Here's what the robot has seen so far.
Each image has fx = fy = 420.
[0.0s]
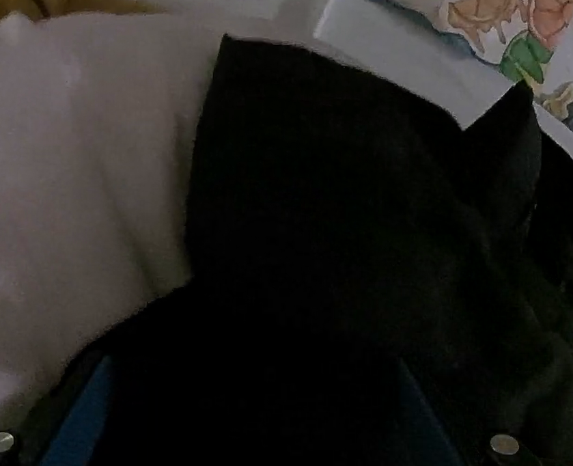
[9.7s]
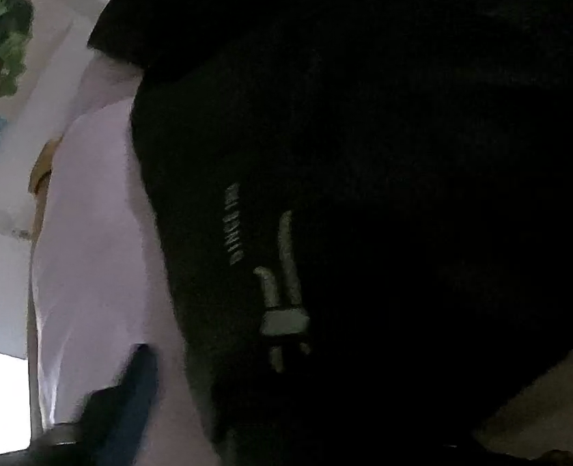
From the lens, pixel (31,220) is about 82.2 centimeters away.
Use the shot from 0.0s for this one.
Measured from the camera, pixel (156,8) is 44.3 centimeters away.
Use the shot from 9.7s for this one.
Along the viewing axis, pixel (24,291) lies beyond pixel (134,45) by 52.3 centimeters.
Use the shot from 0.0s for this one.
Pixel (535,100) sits 46.2 centimeters from the camera.
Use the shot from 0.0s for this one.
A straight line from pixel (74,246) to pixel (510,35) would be 50.3 centimeters long.
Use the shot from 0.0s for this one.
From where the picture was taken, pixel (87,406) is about 8.9 centimeters away.
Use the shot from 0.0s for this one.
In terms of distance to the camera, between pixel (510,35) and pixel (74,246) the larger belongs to pixel (510,35).
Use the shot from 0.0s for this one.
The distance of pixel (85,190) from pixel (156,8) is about 38.7 centimeters.
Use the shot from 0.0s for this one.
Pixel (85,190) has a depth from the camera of 16.5 centimeters.
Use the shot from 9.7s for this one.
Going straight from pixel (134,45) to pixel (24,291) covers 82.1 centimeters.
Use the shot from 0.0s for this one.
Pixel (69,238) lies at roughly 15.0 centimeters from the camera.
